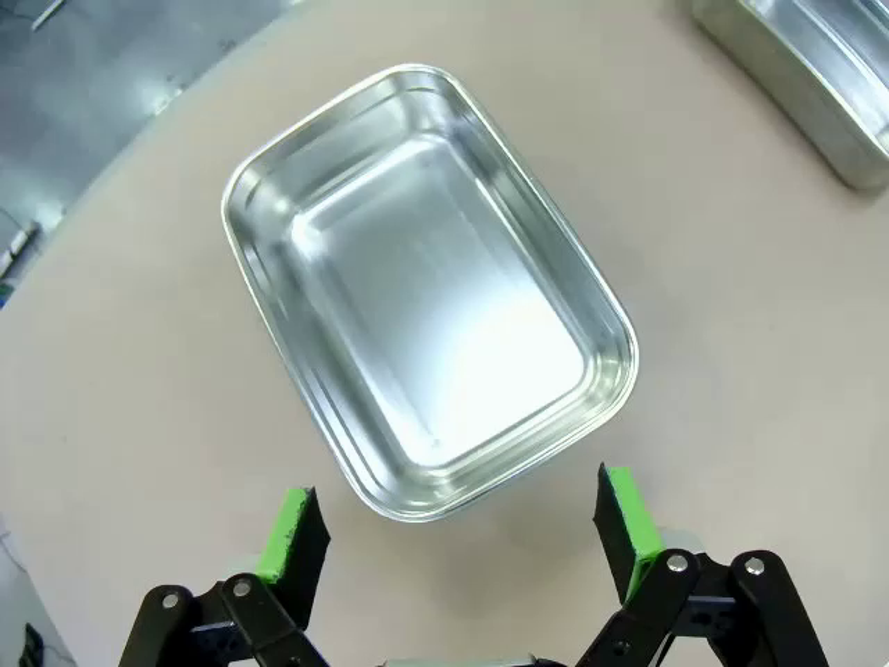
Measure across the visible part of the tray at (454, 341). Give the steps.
Physical size ≈ 12.9 cm
Edge pixels: (291, 374), (554, 206)
Apparent size = sqrt((554 - 291)^2 + (374 - 206)^2) = 312 px
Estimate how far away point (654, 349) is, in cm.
23.8
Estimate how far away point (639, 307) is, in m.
0.24
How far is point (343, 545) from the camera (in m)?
0.25
